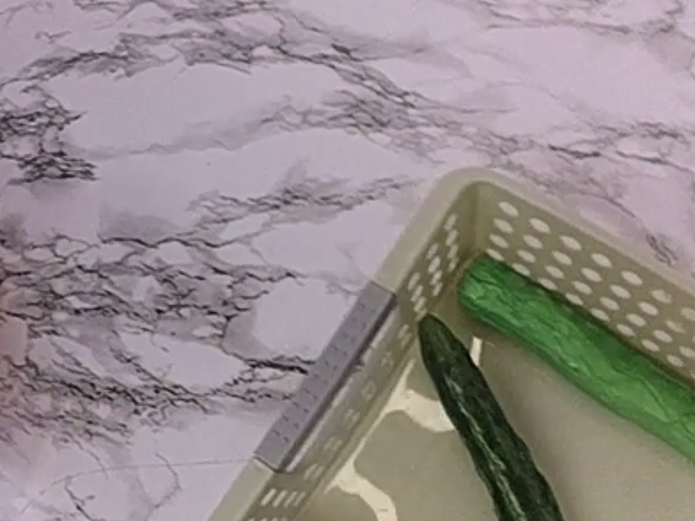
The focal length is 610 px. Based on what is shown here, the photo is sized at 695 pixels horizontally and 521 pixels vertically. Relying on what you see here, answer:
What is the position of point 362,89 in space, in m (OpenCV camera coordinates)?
(0.011, -0.104, 0.364)

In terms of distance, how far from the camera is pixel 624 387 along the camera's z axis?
0.260 meters

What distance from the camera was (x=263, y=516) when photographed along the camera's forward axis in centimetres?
23.1

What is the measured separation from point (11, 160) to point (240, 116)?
17.2cm

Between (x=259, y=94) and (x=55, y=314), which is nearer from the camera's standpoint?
(x=55, y=314)

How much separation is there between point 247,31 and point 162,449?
27.4cm

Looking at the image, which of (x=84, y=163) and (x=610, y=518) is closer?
(x=610, y=518)

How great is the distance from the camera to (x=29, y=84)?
407 mm

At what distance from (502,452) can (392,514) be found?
0.211ft

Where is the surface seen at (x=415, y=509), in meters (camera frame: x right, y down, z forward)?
(0.035, 0.119, 0.277)

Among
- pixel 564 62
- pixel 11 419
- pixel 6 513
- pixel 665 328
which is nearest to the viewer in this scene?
pixel 665 328

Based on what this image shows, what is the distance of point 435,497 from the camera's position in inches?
10.98

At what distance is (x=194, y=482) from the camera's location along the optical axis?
293 mm

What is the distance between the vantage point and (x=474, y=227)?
27.8 centimetres

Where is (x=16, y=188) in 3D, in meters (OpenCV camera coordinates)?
(-0.225, -0.051, 0.374)

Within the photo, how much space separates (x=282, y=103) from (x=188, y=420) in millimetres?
196

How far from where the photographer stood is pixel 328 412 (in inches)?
9.26

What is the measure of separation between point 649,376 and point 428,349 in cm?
10.8

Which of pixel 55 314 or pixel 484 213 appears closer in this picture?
pixel 484 213

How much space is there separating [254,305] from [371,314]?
0.112m

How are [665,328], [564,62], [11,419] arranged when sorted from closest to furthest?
[665,328]
[11,419]
[564,62]

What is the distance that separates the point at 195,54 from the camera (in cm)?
39.1

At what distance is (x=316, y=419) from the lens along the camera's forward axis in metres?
0.224
